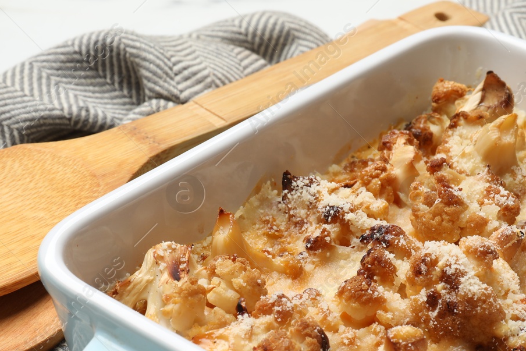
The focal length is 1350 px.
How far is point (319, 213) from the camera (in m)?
0.535
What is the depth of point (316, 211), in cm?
53.7
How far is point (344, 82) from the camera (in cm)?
57.3
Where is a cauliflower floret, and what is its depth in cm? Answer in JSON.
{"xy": [165, 288], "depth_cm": 48.2}
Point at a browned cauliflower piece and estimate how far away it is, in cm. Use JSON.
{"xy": [458, 307], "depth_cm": 47.8}
